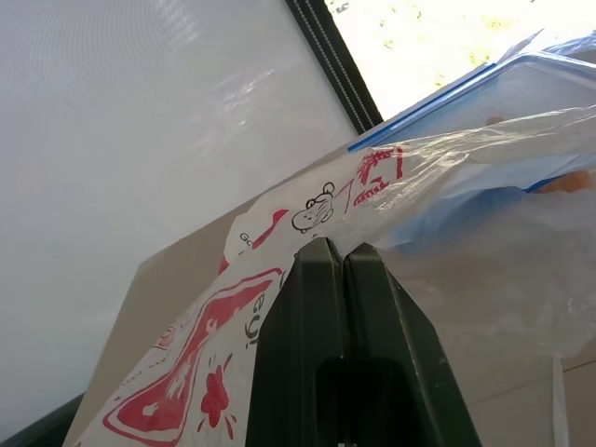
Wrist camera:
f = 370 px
I want to know how far point 372,260 is from the camera. Report lengths in mm.
Answer:
Seen from the camera, point 372,260 lies at a depth of 79 mm.
I want to know how far point 341,105 is from the camera. Report lengths in mm.
Answer:
Seen from the camera, point 341,105 lies at a depth of 762 mm.
I want to know how far point 94,124 is from the camera. Report lengths in mm.
Answer:
Seen from the camera, point 94,124 lies at a depth of 654 mm.
I want to know how far point 83,71 is from the camera. Report lengths in mm.
Answer:
Seen from the camera, point 83,71 lies at a depth of 610 mm.
I want to know how far point 209,318 is from the camera. Report lengths in mm.
Answer:
Seen from the camera, point 209,318 lies at a depth of 148 mm.
I want to know how far point 289,66 is from the camera. Report lengths in mm.
Answer:
Seen from the camera, point 289,66 lies at a depth of 701 mm.
Camera-to-point 342,248 range, in mm?
Answer:
The estimated depth of point 342,248 from the camera is 92 mm.
Measure the straight-line distance from point 83,71 to point 209,318. Report lengths in mm.
Answer:
The distance separating point 83,71 and point 209,318 is roughly 640 mm.
